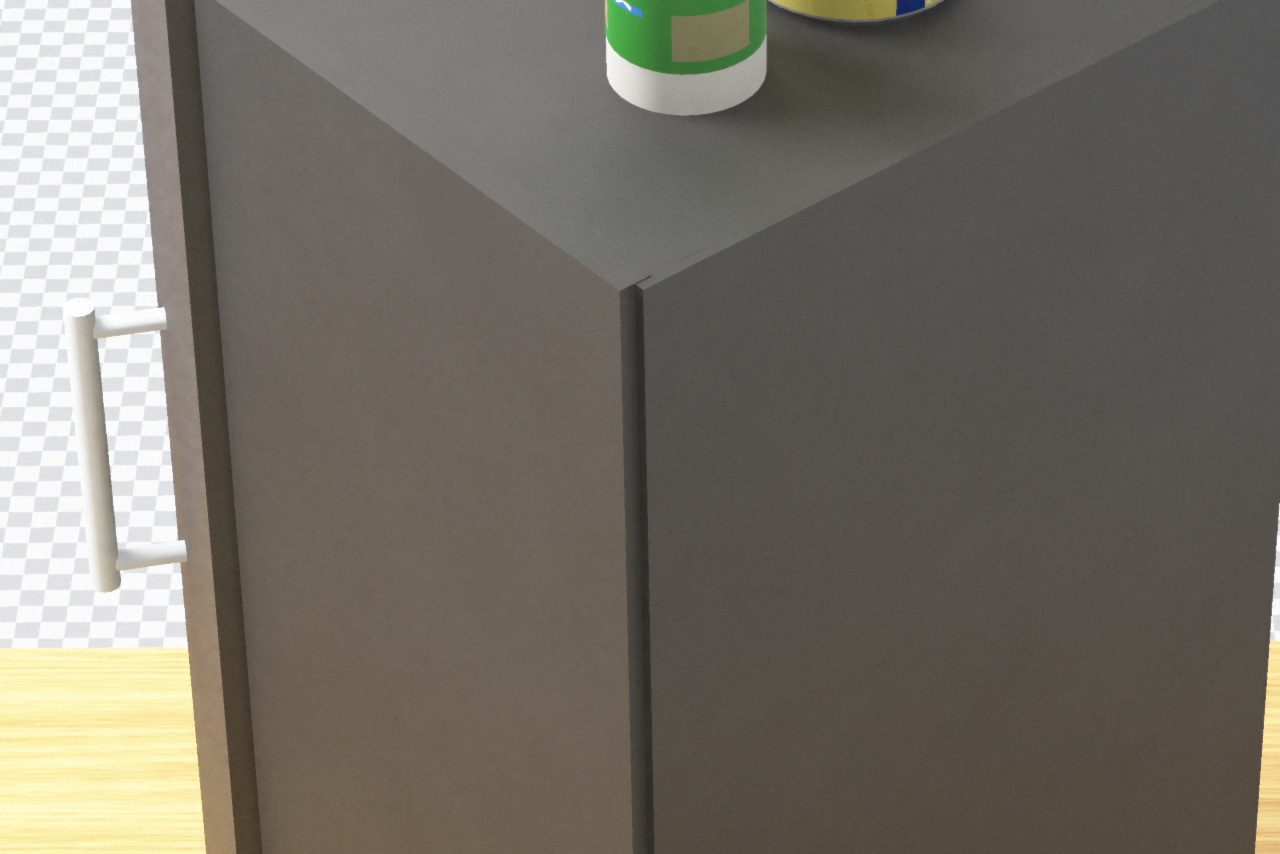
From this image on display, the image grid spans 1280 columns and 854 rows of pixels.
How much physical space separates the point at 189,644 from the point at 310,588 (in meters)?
0.232

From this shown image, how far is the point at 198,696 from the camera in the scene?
2052 millimetres

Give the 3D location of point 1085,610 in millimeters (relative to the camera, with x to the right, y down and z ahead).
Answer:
(148, 61, 1829)

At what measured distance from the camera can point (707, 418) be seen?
1.649 meters

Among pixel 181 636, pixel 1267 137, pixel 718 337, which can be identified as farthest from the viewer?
pixel 181 636

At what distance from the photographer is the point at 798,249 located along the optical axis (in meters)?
1.638

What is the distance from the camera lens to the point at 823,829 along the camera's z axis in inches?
70.52

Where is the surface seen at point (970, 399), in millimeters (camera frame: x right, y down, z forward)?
(104, -9, 1730)

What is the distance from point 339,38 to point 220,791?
0.394m

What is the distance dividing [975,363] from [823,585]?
0.085 m

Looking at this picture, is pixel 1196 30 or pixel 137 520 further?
pixel 137 520

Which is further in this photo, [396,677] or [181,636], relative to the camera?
[181,636]

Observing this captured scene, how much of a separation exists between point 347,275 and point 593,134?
0.110 meters

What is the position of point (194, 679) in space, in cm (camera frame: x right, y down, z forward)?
(-16.7, 9.5, 206.2)

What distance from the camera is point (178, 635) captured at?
3.426 metres

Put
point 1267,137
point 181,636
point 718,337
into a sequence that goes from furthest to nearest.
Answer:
point 181,636
point 1267,137
point 718,337

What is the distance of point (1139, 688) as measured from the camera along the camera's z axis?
73.74 inches

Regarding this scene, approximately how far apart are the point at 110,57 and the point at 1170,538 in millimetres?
2185

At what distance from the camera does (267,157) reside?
1.738m

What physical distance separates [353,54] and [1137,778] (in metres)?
0.405

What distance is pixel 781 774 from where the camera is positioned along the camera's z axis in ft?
5.779

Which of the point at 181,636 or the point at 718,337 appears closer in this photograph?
the point at 718,337

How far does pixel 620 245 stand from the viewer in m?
1.618
